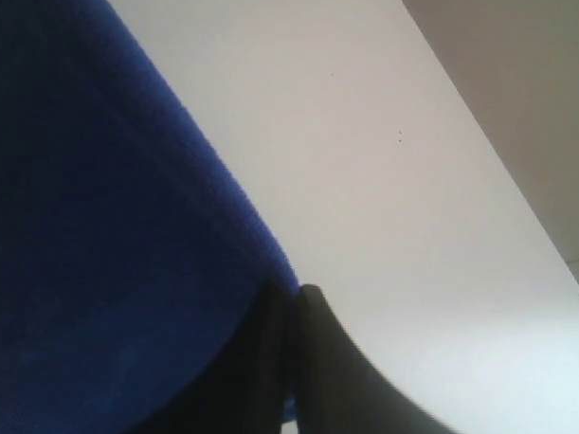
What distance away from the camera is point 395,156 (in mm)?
303

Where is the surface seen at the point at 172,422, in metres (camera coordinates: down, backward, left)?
(0.027, -0.063, 0.015)

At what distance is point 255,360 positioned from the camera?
0.082 meters

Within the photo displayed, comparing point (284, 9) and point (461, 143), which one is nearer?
point (284, 9)

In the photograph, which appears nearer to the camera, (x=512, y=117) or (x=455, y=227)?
(x=455, y=227)

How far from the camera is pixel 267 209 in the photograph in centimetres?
23.6

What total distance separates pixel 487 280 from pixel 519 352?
0.166ft

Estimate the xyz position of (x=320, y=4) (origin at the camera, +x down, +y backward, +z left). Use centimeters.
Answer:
(-14.0, -30.3, -2.1)

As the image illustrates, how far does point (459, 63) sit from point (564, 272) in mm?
186

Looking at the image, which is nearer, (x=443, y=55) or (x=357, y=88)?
(x=357, y=88)

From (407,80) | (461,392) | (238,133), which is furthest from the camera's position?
(407,80)

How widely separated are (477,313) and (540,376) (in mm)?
69

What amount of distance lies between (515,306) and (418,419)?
0.979 feet

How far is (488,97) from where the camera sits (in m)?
0.370

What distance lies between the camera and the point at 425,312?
0.278 m

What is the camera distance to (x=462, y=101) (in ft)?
1.199

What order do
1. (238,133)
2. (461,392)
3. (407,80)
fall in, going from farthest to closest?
(407,80)
(461,392)
(238,133)

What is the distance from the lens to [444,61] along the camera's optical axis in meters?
0.368

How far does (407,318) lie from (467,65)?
219 millimetres

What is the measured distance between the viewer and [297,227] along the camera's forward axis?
24.4 centimetres

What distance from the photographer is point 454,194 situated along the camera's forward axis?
0.326 metres

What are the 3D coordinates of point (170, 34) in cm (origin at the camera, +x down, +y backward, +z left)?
(-9.1, -23.2, 6.0)

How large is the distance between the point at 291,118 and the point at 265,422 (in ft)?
0.701
